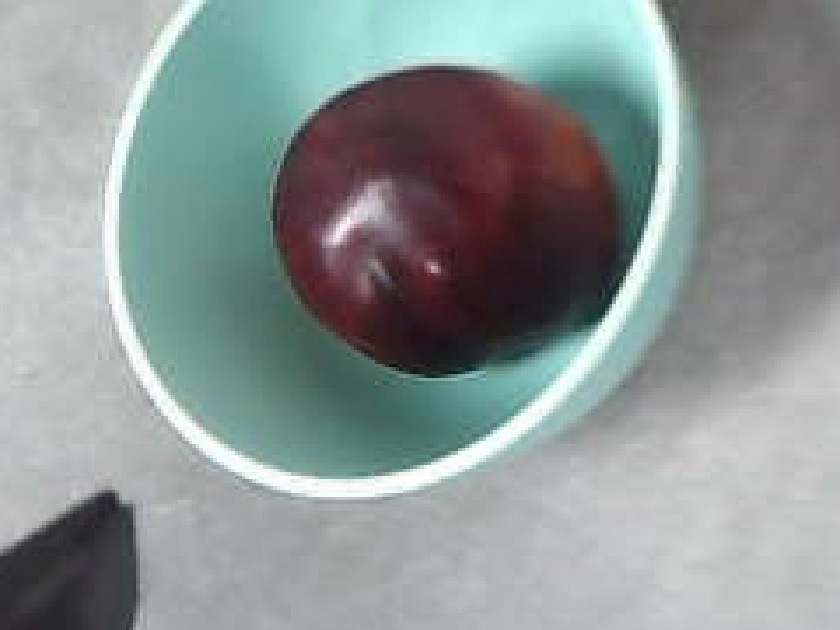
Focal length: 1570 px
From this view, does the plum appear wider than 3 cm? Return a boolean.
True
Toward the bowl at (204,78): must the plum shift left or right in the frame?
Left.
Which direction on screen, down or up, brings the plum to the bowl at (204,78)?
Up.
